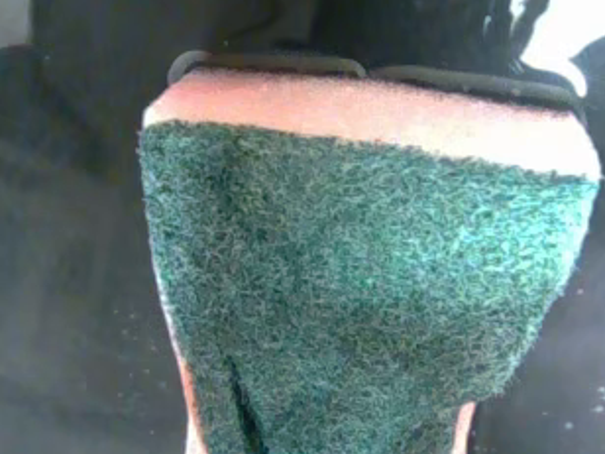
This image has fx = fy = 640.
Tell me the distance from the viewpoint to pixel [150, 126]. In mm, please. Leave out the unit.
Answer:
76
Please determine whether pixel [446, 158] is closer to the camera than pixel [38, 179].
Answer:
yes
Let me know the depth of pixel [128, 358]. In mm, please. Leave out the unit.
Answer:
122
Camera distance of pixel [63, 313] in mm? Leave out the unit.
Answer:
120
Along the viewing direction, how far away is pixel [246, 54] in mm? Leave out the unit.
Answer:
98
